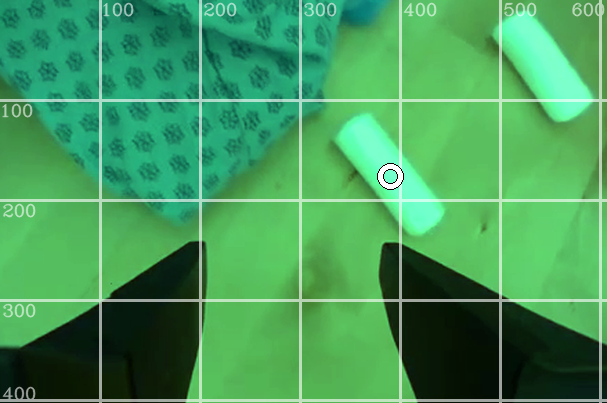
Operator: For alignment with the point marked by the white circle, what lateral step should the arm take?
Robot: right 76 millimetres
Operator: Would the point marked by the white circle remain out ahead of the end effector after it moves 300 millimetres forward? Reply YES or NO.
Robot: NO
